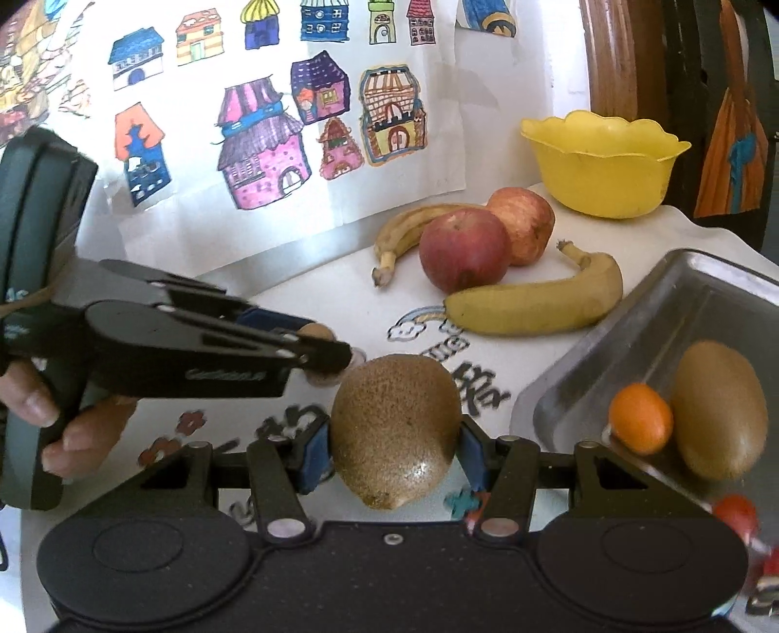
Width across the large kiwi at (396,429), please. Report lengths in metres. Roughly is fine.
0.04 metres

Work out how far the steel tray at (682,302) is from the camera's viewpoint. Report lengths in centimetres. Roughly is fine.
22 centimetres

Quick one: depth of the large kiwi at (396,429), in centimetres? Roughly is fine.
11 centimetres

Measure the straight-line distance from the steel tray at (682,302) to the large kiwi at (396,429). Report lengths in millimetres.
258 millimetres

